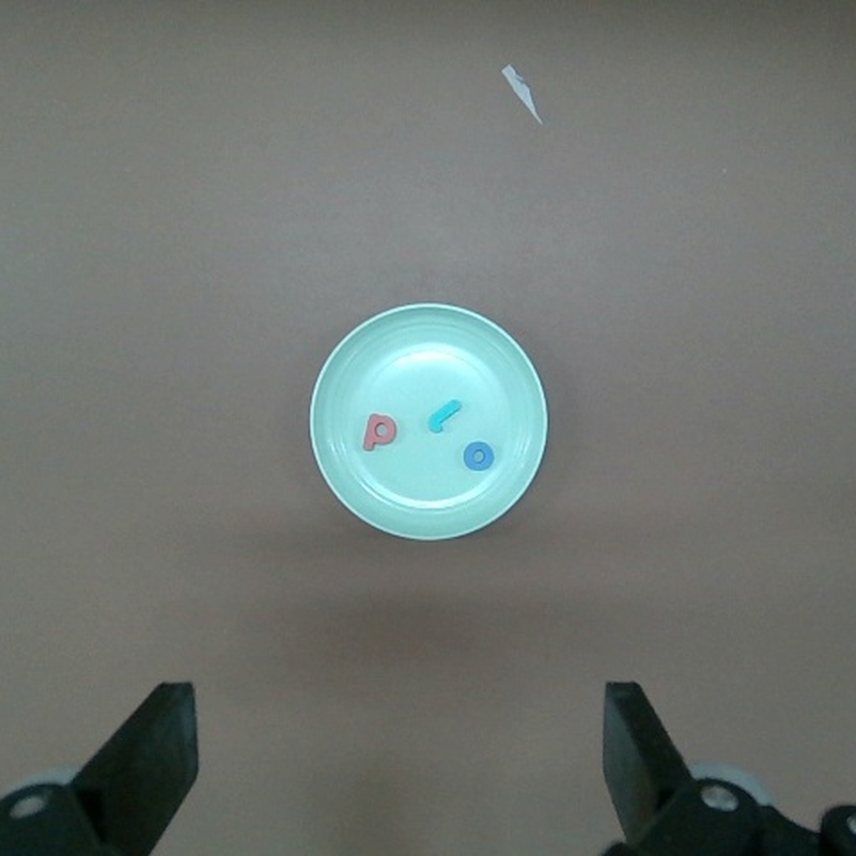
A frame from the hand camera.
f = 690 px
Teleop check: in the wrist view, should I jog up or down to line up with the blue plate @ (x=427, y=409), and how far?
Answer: Around 4.7 centimetres up, I think.
